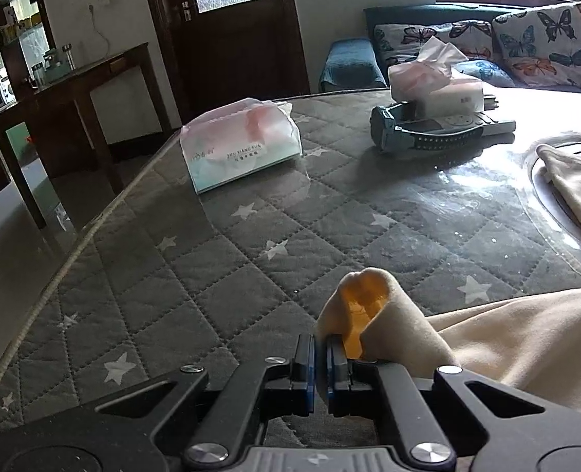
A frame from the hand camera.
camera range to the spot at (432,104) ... 16 inches
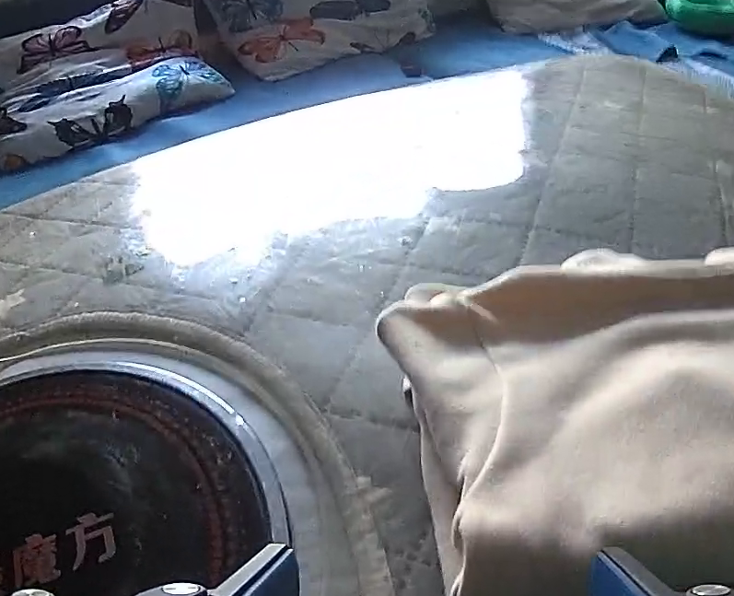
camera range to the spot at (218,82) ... 62 inches
